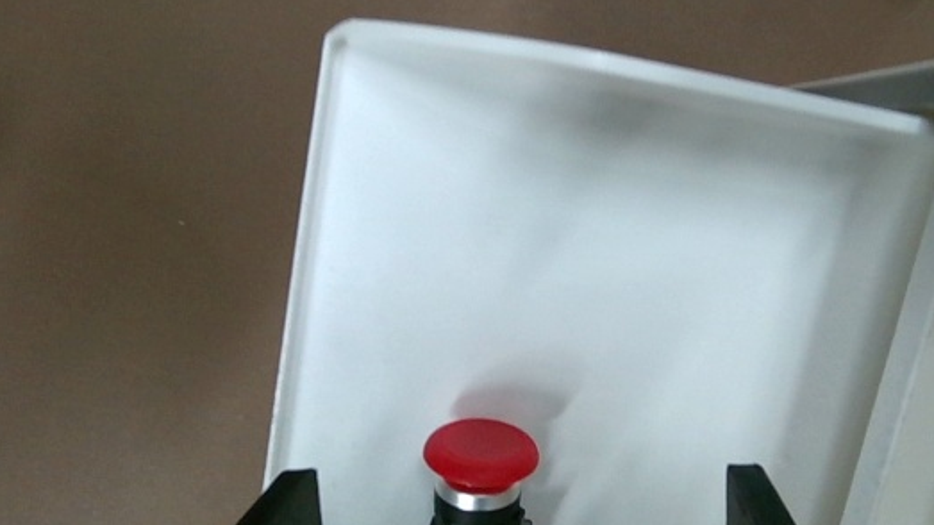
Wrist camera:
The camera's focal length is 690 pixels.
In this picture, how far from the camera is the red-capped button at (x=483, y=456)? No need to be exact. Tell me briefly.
The distance from the camera to the red-capped button at (x=483, y=456) is 0.22 m.
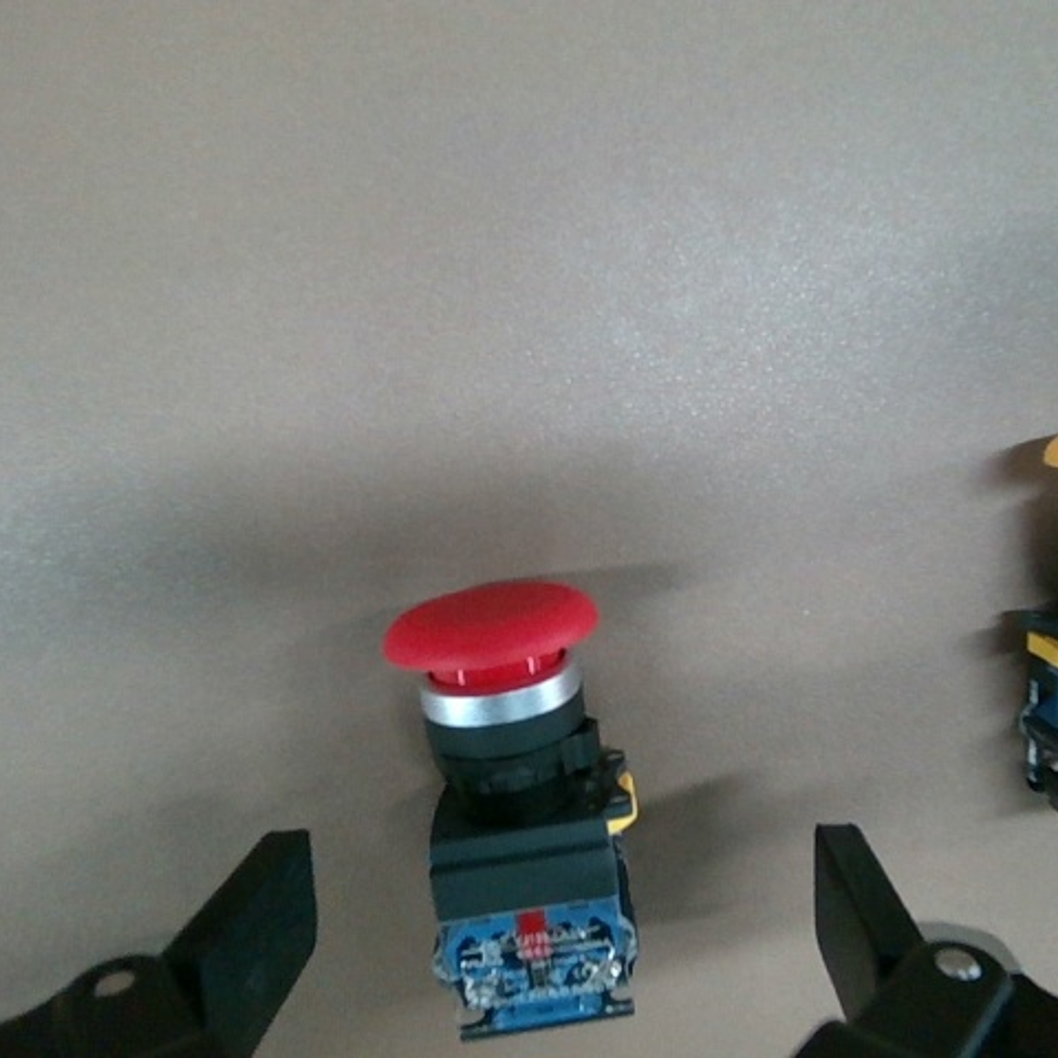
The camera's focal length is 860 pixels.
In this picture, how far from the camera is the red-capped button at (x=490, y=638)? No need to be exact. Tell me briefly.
The distance from the camera to the red-capped button at (x=490, y=638) is 0.15 m.
